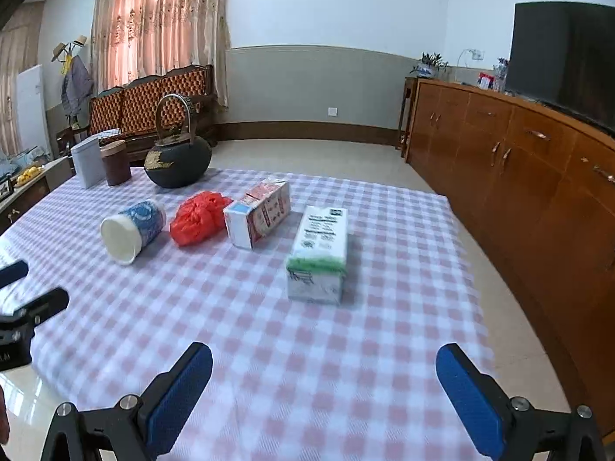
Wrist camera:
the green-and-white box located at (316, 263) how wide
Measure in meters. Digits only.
0.053

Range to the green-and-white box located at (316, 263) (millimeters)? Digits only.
243

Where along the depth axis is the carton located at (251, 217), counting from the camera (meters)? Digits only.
0.298

